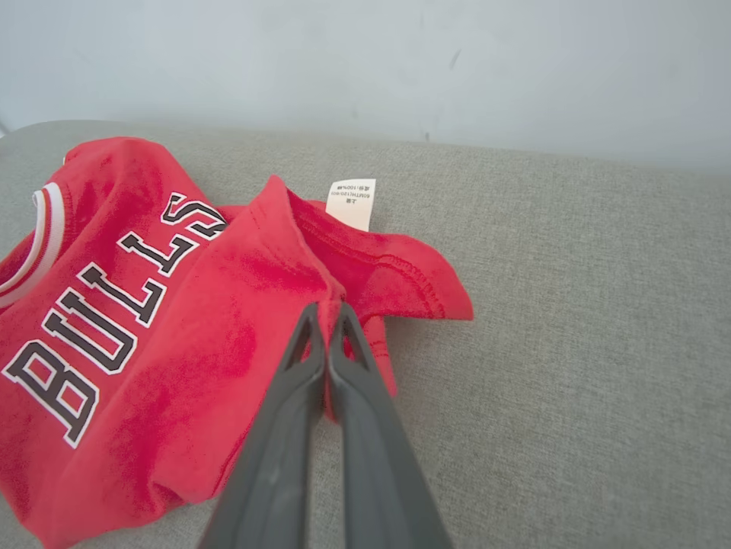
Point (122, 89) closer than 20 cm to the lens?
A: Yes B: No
B
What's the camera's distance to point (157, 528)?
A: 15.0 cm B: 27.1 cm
A
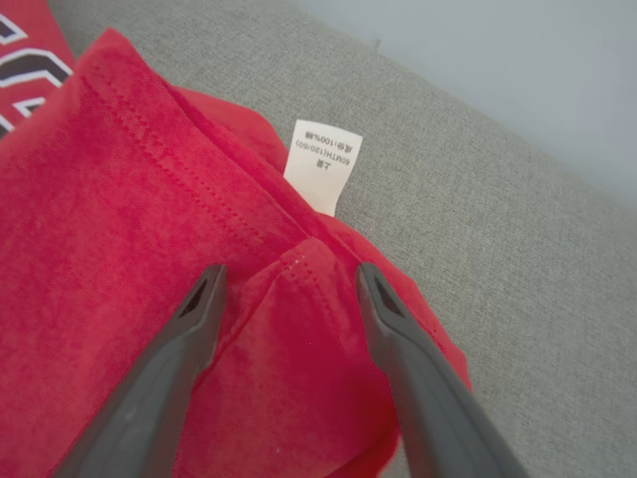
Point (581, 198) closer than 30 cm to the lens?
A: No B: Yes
B
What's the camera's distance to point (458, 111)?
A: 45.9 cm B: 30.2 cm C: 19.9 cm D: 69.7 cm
C
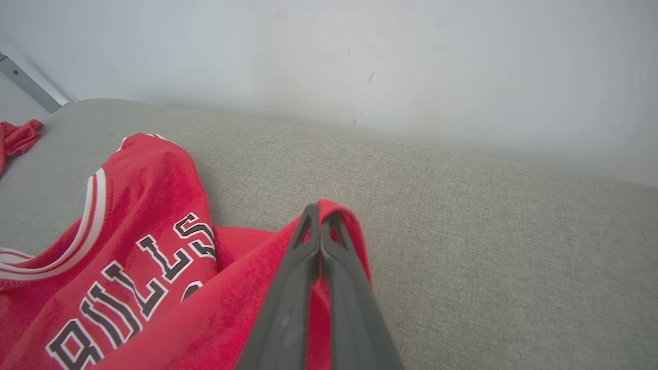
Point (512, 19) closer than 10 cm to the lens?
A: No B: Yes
A
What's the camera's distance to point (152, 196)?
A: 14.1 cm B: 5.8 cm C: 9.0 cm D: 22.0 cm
D
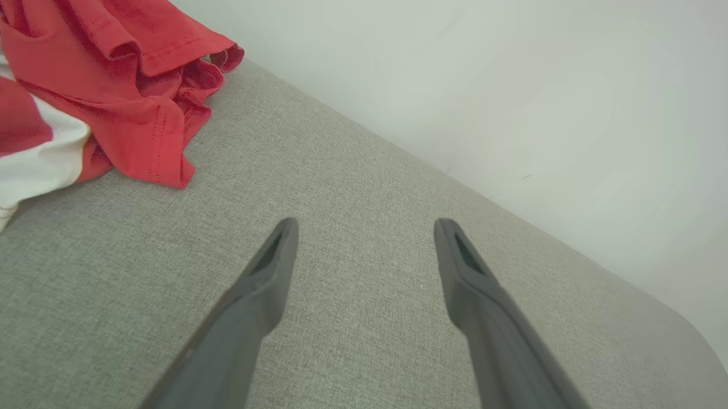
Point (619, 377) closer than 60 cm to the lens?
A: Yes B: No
A
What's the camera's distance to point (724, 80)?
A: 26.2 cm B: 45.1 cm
B
